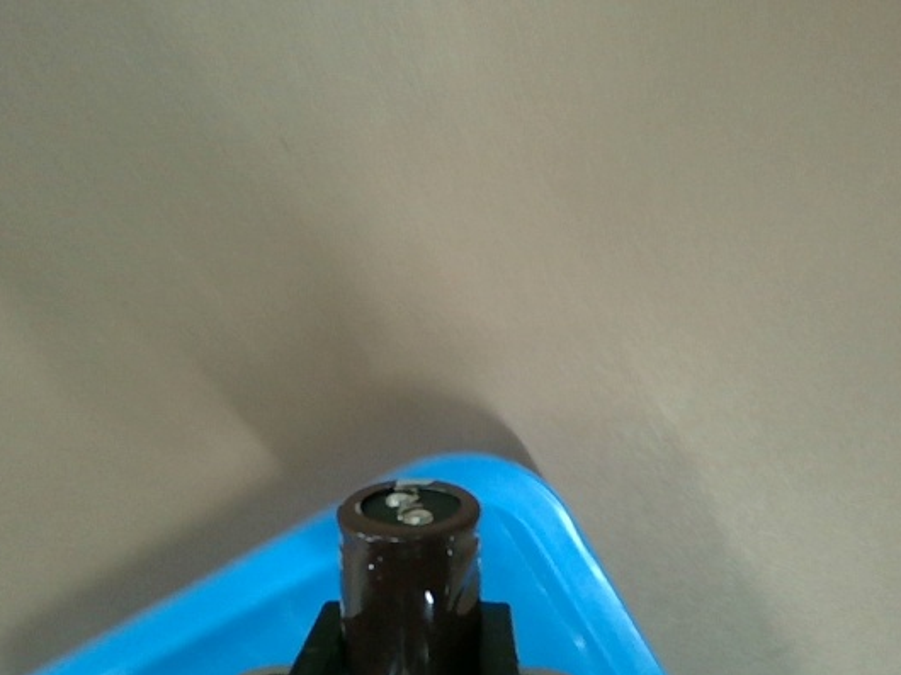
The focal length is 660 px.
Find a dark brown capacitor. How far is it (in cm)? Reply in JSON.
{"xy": [407, 631], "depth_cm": 12.8}
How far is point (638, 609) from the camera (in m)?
0.24
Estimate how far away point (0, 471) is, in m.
0.23
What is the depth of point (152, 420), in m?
0.23
